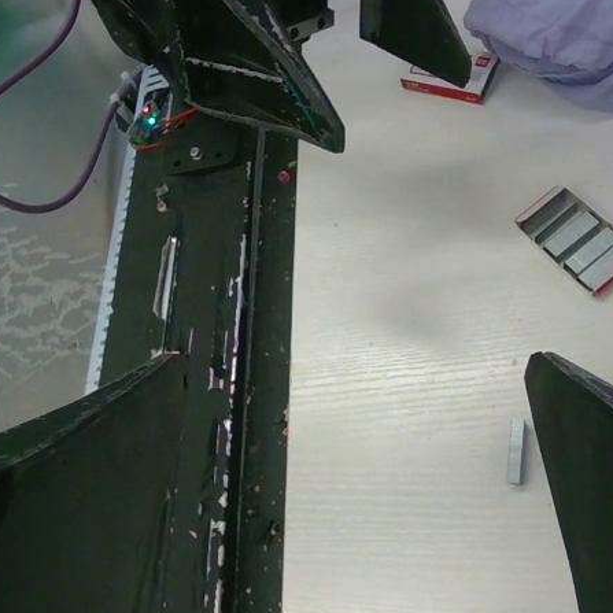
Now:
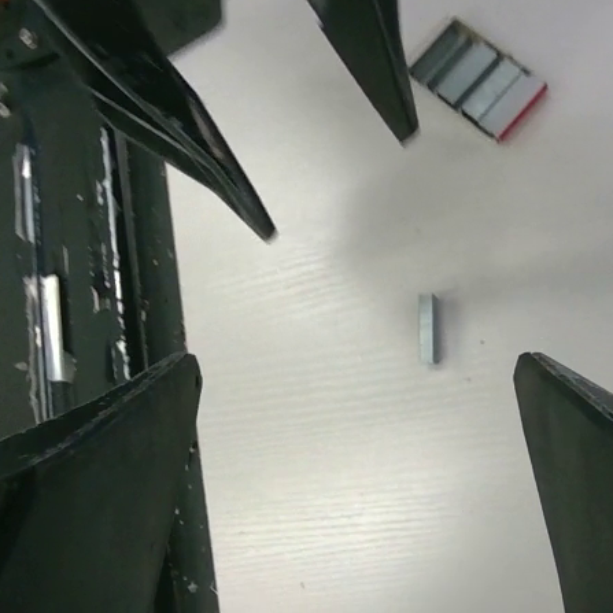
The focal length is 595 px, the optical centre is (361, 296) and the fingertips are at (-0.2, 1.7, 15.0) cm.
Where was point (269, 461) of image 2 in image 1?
[349, 554]
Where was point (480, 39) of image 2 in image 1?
[585, 207]
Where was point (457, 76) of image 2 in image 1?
[562, 234]
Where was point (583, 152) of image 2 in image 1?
out of view
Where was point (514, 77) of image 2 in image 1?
out of view
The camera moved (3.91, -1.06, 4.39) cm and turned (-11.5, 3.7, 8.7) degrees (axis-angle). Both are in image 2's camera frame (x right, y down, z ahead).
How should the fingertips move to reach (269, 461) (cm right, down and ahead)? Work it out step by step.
Same point in image 1: (349, 554)
Lens distortion: small
Without the rotation = (349, 554) rotated by (11.5, -3.7, -8.7) degrees = (341, 424)
Disparity in x = 341 - 269 = 72 px
Pixels from centre = 341 - 361 = -20 px
Depth = (focal length * move right - pixels from centre * move ahead) / disparity = (595 * 3.91 - (-20) * 4.39) / 72 = (2326.45 - (-87.8)) / 72 = 2414.25 / 72 = 33.5 cm
Right of the camera = (x - centre x) * depth / focal length = (269 - 361) * 33.5 / 595 = -5.2 cm
Down from the camera = (y - centre y) * depth / focal length = (461 - 296) * 33.5 / 595 = 9.3 cm
From the fingertips = (right, down, depth) - fingertips = (-5.2, 9.3, 33.5) - (-0.2, 1.7, 15.0) = (-5.0, 7.6, 18.5) cm
Between the fingers? no
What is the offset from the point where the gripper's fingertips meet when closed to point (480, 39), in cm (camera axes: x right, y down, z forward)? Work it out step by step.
Same point in image 1: (585, 207)
Lens distortion: small
Without the rotation = (585, 207) rotated by (11.5, -3.7, -8.7) degrees = (528, 51)
Disparity in x = 528 - 480 = 48 px
Pixels from centre = 528 - 361 = 167 px
Depth = (focal length * move right - pixels from centre * move ahead) / disparity = (595 * 3.91 - 167 * 4.39) / 48 = (2326.45 - 733.13) / 48 = 1593.32 / 48 = 33.2 cm
Right of the camera = (x - centre x) * depth / focal length = (480 - 361) * 33.2 / 595 = 6.6 cm
Down from the camera = (y - centre y) * depth / focal length = (39 - 296) * 33.2 / 595 = -14.3 cm
From the fingertips = (right, down, depth) - fingertips = (6.6, -14.3, 33.2) - (-0.2, 1.7, 15.0) = (6.8, -16.0, 18.2) cm
Between the fingers? no
